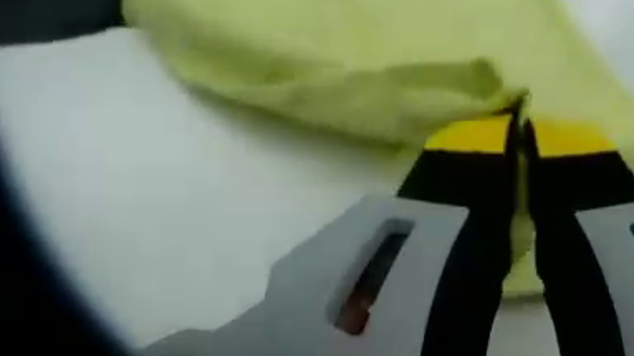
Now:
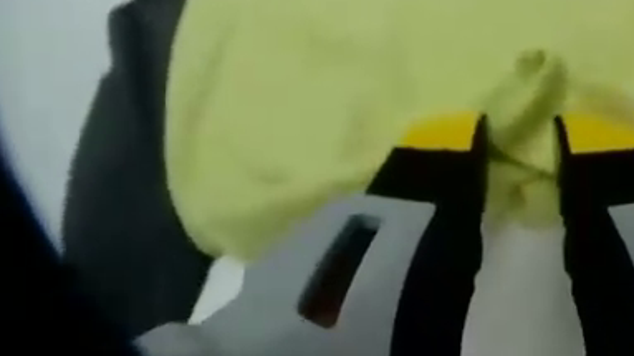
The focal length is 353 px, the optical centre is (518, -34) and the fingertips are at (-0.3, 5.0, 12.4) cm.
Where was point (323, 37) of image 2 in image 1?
out of view
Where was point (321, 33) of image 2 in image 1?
out of view
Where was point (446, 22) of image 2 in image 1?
[422, 20]
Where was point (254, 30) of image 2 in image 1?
out of view
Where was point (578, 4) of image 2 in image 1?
[521, 74]
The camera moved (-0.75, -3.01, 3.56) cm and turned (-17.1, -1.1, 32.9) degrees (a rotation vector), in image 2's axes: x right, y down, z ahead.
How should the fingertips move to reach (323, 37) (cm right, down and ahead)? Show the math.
Match in image 1: out of view, so can't triangulate
Depth ≈ 15.8 cm
Right of the camera ≈ -9.9 cm
Down from the camera ≈ 3.6 cm
From the fingertips = (right, down, depth) - fingertips = (-9.9, 3.6, 15.8) - (-0.3, 5.0, 12.4) = (-9.6, -1.4, 3.4) cm
Is that point where the fingertips would close? no
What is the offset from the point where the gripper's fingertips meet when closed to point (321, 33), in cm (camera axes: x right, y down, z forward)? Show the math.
Match in image 1: out of view, so can't triangulate
Depth ≈ 15.8 cm
Right of the camera ≈ -10.0 cm
Down from the camera ≈ 3.4 cm
From the fingertips = (right, down, depth) - fingertips = (-10.0, 3.4, 15.8) - (-0.3, 5.0, 12.4) = (-9.7, -1.6, 3.4) cm
Is that point where the fingertips would close? no
